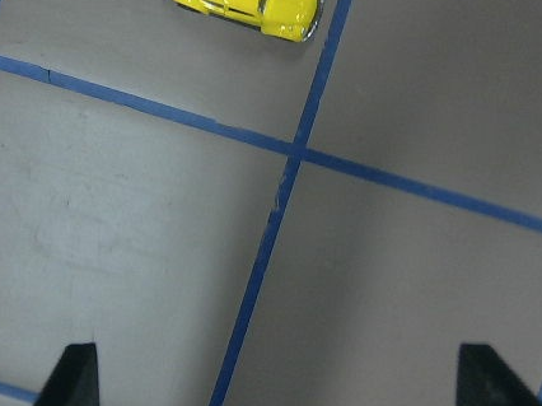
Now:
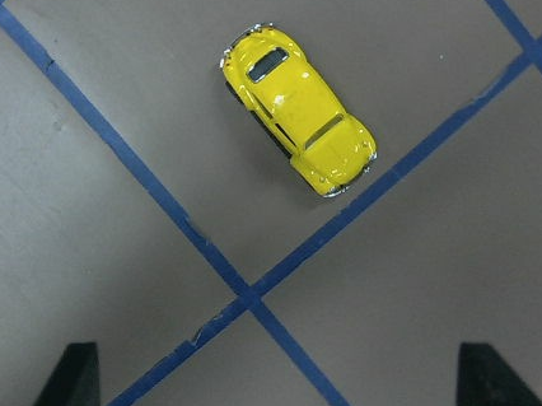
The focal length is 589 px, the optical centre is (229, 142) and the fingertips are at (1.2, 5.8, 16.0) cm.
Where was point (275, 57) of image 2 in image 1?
out of view
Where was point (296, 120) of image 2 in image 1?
out of view
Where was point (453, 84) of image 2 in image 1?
out of view
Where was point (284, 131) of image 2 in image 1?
[239, 11]
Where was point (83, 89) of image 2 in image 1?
[82, 77]
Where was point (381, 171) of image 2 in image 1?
out of view
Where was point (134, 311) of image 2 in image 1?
[221, 212]
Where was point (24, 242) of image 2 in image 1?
[113, 211]
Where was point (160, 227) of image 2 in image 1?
[201, 141]
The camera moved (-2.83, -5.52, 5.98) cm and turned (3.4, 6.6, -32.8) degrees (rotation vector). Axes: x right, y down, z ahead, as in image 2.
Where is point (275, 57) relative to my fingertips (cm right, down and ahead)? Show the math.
Same point in image 1: out of view, so can't triangulate
Depth by eye ≈ 33.8 cm
Right of the camera = (x − centre x) × depth ÷ focal length = (275 − 229) × 33.8 ÷ 589 = 2.6 cm
Down from the camera = (y − centre y) × depth ÷ focal length = (57 − 142) × 33.8 ÷ 589 = -4.9 cm
From the fingertips = (right, down, depth) − fingertips = (2.6, -4.9, 33.8) − (1.2, 5.8, 16.0) = (1.4, -10.7, 17.8) cm
Between the fingers? no
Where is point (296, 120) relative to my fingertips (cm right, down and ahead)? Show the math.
Same point in image 1: out of view, so can't triangulate
Depth by eye ≈ 33.9 cm
Right of the camera = (x − centre x) × depth ÷ focal length = (296 − 229) × 33.9 ÷ 589 = 3.9 cm
Down from the camera = (y − centre y) × depth ÷ focal length = (120 − 142) × 33.9 ÷ 589 = -1.3 cm
From the fingertips = (right, down, depth) − fingertips = (3.9, -1.3, 33.9) − (1.2, 5.8, 16.0) = (2.7, -7.1, 17.9) cm
Between the fingers? no
